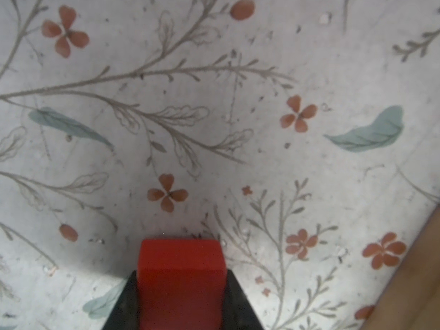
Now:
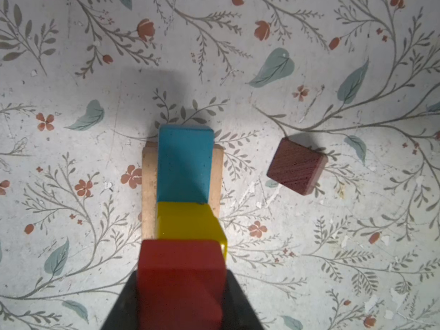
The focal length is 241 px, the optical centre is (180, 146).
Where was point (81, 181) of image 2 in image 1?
[302, 232]
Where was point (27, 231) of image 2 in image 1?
hidden
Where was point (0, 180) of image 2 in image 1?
[175, 187]
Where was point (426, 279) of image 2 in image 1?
out of view
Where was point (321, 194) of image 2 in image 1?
out of view
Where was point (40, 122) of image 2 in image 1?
[289, 113]
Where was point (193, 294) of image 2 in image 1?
moved
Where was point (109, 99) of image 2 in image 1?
[422, 114]
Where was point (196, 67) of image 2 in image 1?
out of view
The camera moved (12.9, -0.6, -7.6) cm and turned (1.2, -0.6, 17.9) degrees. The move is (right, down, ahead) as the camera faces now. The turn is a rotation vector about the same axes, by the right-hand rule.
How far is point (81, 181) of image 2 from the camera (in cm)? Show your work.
Match in image 1: (302, 232)
Lens distortion: small, but non-square pixels can throw off triangulation
Depth: about 17.3 cm
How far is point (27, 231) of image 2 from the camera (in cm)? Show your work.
Match in image 1: hidden, so can't triangulate
Depth: about 17.7 cm
